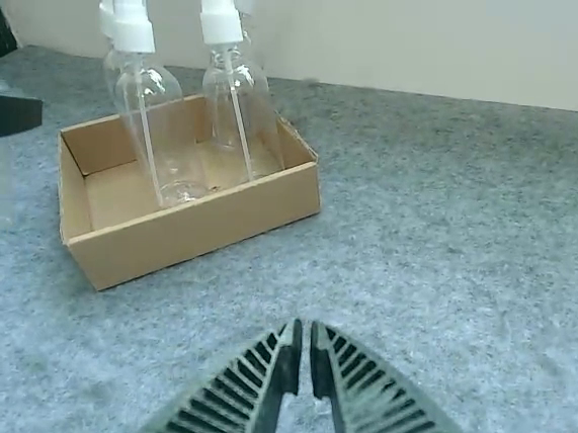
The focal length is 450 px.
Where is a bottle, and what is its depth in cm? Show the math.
Location: (149, 100)
Endpoints: (120, 113), (180, 89)
Span in pixels = √((180 − 120)² + (113 − 89)²) = 65 px
Physical span ≈ 4.1 cm
Depth = focal length × physical span ÷ span in pixels = 450 × 4.1 ÷ 65 = 28.4 cm
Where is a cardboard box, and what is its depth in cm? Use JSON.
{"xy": [117, 235], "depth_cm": 25.6}
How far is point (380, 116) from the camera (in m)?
0.41
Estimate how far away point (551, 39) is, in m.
0.37
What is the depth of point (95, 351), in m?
0.24
